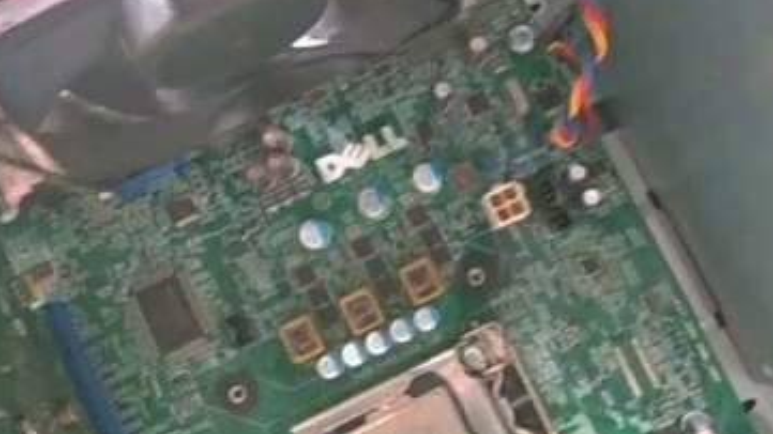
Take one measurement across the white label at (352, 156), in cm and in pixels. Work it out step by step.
True size ≈ 2.5 cm
Edges: (320, 172), (397, 135)
Size in the image = √((397 - 320)² + (172 - 135)²) = 85 px
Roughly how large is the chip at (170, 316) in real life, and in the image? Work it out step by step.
True size ≈ 2.1 cm
Edges: (154, 281), (185, 347)
Size in the image = √((185 - 154)² + (347 - 281)²) = 73 px
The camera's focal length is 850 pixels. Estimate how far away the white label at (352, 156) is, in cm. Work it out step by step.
Distance from the camera = focal length · true size / size in the image = 850 · 2.5 / 85 = 25.0 cm
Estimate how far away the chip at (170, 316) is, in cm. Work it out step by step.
Distance from the camera = focal length · true size / size in the image = 850 · 2.1 / 73 = 24.5 cm
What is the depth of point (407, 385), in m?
0.234
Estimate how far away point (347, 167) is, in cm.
24.7
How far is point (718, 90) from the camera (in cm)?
18.1
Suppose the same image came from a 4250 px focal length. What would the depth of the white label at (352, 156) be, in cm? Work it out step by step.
Distance from the camera = focal length · true size / size in the image = 4250 · 2.5 / 85 = 125.0 cm
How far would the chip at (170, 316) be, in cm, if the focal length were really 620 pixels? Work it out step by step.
Distance from the camera = focal length · true size / size in the image = 620 · 2.1 / 73 = 17.8 cm
